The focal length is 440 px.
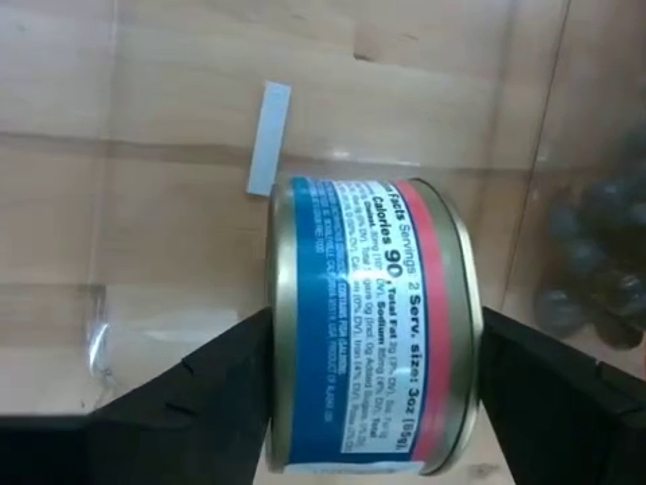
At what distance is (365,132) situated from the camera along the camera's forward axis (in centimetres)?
16.6

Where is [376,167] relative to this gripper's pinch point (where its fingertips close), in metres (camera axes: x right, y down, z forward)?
(0.007, -0.049, 0.060)

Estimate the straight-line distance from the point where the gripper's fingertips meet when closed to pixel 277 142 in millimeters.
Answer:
80

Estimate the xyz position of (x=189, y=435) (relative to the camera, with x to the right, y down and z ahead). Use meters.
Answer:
(-0.017, 0.025, 0.056)

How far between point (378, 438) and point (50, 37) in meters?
0.151

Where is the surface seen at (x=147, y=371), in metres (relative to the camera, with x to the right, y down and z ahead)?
(-0.063, 0.046, 0.158)

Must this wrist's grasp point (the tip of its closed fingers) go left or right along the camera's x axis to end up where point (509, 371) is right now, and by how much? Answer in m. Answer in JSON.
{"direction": "right", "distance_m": 0.023}

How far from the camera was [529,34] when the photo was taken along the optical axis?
6.98 inches

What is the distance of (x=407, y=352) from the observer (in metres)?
0.087

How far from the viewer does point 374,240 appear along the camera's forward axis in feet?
0.302

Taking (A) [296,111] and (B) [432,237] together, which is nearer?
(B) [432,237]

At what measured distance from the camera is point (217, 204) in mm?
156

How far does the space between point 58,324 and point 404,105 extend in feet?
0.482

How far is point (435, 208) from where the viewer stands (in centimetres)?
10.0

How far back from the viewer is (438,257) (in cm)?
9.2

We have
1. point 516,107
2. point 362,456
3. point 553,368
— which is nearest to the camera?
point 553,368

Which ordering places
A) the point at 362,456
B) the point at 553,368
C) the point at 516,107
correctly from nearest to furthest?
the point at 553,368, the point at 362,456, the point at 516,107

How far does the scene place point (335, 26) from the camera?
158 millimetres

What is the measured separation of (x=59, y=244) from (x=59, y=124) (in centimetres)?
3.9

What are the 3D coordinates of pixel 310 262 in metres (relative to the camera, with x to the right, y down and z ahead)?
(-0.003, 0.004, 0.089)

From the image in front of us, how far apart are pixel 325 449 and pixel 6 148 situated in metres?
0.133

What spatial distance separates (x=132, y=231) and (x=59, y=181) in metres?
0.027

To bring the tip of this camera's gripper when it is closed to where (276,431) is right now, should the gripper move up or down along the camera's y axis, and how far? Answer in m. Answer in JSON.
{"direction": "down", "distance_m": 0.019}

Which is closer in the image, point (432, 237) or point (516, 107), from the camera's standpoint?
point (432, 237)

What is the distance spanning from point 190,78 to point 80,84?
34mm

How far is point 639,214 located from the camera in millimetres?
149

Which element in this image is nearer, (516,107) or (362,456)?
(362,456)
